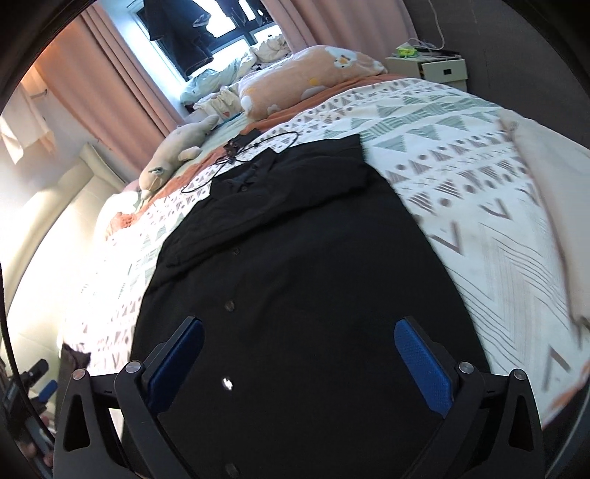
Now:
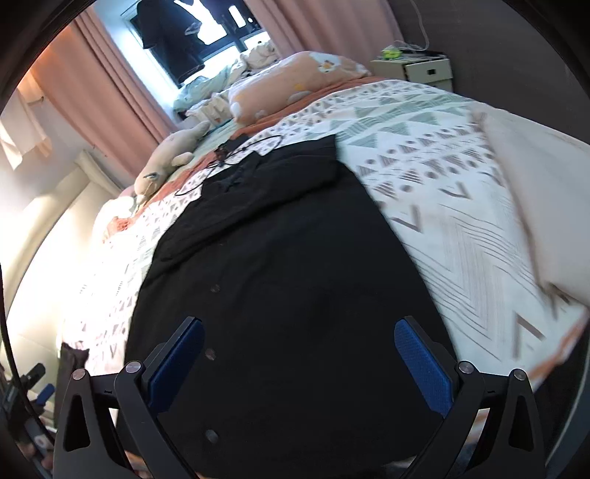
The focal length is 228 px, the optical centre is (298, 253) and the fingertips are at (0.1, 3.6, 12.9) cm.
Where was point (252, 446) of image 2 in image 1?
out of view
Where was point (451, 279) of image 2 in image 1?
[492, 308]
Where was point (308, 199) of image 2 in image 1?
[335, 206]
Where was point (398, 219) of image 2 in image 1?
[437, 237]
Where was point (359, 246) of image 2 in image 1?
[399, 268]
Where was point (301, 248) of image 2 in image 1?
[331, 265]
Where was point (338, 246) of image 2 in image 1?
[375, 267]
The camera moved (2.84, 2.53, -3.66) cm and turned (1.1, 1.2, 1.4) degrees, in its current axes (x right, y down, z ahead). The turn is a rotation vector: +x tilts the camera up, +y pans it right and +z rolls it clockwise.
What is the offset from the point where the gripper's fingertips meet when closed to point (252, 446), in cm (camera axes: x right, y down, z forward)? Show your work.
In image 1: out of view, so can't triangulate
Depth by eye ≈ 15.4 cm
Right of the camera ≈ -4.3 cm
Down from the camera ≈ 18.3 cm
Offset = (right, down, depth) - fingertips = (-4.3, 18.3, 15.4) - (0.1, 3.6, 12.9) = (-4.4, 14.7, 2.5) cm
Between the fingers? no
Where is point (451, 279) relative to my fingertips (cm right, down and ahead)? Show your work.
In image 1: (492, 308)
Lens distortion: too large to triangulate
Depth by eye ≈ 19.2 cm
Right of the camera ≈ 15.5 cm
Down from the camera ≈ 2.6 cm
Offset = (right, down, depth) - fingertips = (15.5, 2.6, 19.2) - (0.1, 3.6, 12.9) = (15.4, -1.0, 6.3) cm
Between the fingers? no
